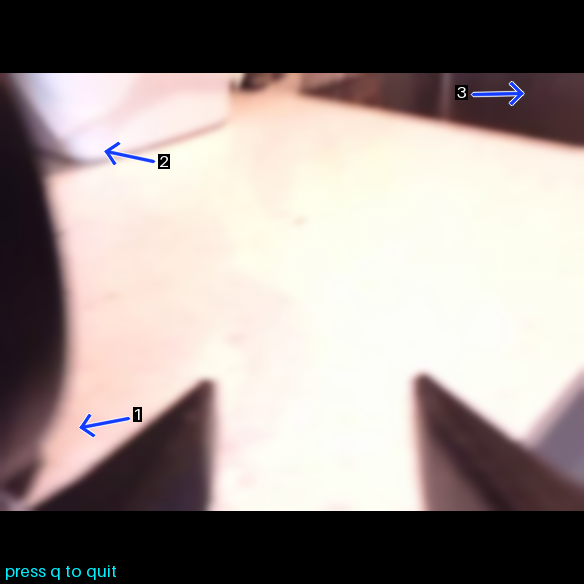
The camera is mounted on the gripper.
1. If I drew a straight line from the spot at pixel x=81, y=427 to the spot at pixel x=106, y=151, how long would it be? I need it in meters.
0.386
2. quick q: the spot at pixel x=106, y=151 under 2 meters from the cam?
yes
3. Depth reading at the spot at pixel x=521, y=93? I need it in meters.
1.249
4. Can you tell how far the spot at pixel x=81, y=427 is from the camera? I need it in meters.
0.395
